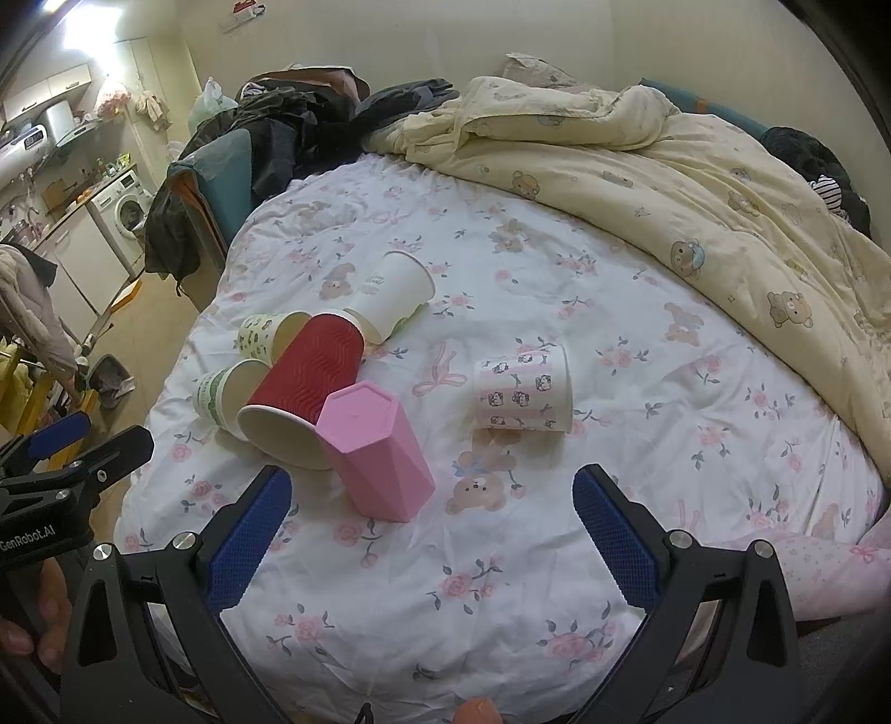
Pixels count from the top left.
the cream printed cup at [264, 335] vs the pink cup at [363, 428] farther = The cream printed cup
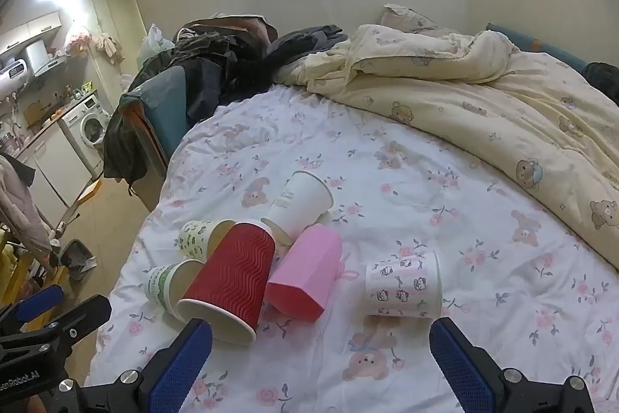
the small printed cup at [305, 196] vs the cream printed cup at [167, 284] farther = The small printed cup
